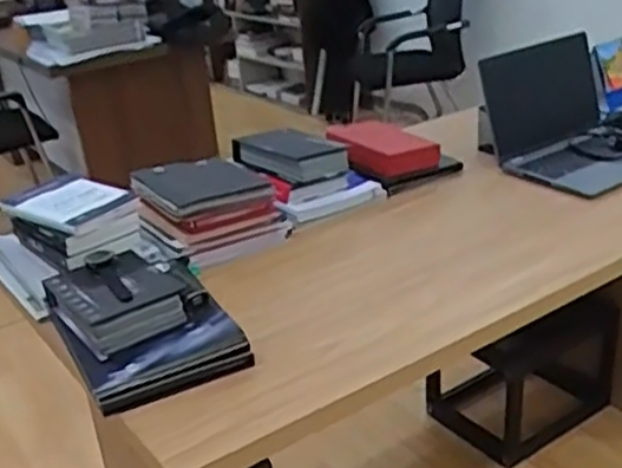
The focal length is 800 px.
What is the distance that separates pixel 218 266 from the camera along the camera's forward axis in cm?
137.1

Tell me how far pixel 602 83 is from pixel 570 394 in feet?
2.527

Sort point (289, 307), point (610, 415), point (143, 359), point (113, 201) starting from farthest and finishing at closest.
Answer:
point (610, 415), point (113, 201), point (289, 307), point (143, 359)

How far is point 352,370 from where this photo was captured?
105.3 centimetres

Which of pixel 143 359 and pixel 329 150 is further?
pixel 329 150

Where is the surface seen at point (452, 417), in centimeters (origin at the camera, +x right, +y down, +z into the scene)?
(36.0, 46.7, 201.5)

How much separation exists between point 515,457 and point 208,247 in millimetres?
985

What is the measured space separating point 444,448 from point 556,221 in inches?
30.92

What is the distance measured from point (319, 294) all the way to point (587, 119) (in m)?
0.931

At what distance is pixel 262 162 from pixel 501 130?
21.15 inches

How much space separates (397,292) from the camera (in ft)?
4.038

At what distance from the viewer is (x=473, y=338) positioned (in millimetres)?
1107

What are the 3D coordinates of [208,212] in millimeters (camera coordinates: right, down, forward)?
(-173, -36, 1360)

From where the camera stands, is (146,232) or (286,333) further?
(146,232)

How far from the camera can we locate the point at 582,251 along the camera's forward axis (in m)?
1.261

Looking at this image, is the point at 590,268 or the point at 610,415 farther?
the point at 610,415

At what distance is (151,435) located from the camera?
97.6 centimetres

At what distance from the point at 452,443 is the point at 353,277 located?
84.5 centimetres

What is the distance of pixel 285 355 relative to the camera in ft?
3.556

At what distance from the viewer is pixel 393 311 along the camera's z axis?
3.867ft

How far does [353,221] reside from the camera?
147.0 cm

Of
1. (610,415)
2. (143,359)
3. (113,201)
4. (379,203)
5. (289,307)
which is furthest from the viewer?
(610,415)

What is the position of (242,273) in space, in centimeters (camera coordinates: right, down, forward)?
(-11.4, 6.6, 134.1)
